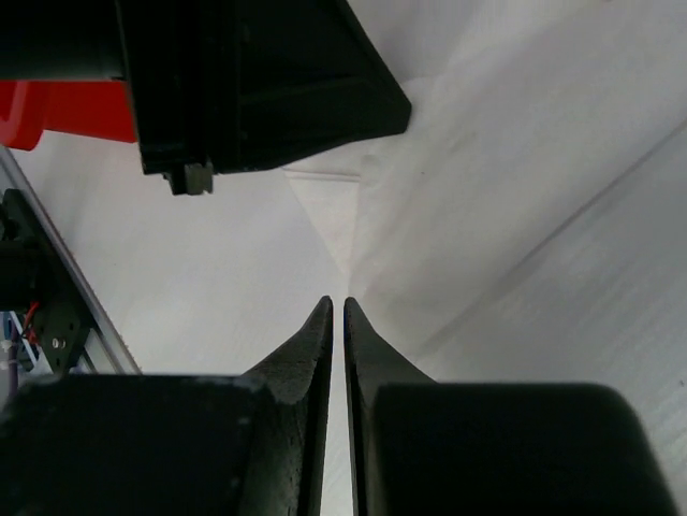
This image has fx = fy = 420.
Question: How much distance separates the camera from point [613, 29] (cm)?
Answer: around 13.3 cm

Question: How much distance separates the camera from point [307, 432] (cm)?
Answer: around 7.9 cm

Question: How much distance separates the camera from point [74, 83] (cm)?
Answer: around 23.0 cm

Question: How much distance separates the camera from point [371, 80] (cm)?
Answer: around 14.2 cm

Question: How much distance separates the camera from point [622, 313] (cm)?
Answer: around 13.2 cm

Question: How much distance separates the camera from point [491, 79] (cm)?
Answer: around 15.5 cm

